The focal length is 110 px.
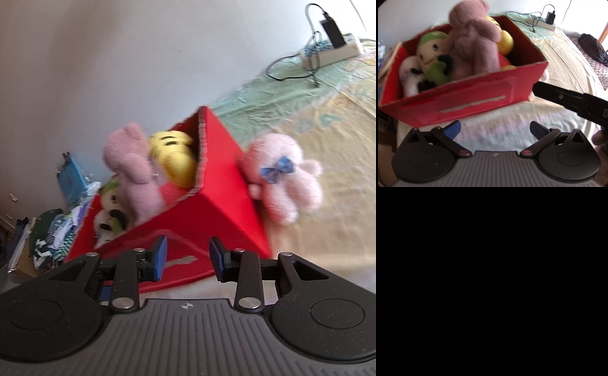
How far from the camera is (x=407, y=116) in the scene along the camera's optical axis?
0.457ft

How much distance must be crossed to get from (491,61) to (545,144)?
0.393 ft

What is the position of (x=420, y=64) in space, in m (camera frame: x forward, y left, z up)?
(0.154, 0.141, 0.059)

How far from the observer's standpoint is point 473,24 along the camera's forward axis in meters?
0.128

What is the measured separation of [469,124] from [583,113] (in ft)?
0.685

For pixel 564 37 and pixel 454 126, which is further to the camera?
pixel 564 37

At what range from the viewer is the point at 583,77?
0.301 m

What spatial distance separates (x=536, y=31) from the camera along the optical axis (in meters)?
0.414

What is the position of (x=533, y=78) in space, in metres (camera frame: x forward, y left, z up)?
(0.167, -0.061, 0.029)

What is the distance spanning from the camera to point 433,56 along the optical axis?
148 mm

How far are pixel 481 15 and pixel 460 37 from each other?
0.154 ft

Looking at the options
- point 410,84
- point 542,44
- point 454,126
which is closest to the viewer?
point 454,126

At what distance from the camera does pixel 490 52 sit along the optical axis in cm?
13.7

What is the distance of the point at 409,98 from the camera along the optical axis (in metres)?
0.106

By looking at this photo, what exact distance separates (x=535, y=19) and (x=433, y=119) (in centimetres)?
60.6

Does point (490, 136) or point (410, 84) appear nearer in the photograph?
point (410, 84)

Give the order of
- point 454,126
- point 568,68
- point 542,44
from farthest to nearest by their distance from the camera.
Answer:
point 542,44 > point 568,68 > point 454,126

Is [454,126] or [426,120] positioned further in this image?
[426,120]

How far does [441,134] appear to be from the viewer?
0.256 feet

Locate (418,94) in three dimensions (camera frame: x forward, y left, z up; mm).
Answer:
(109, 99, 2)

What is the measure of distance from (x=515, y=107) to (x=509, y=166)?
197 millimetres

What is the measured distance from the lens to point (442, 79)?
16.1 cm

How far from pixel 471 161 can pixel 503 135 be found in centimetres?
17.2
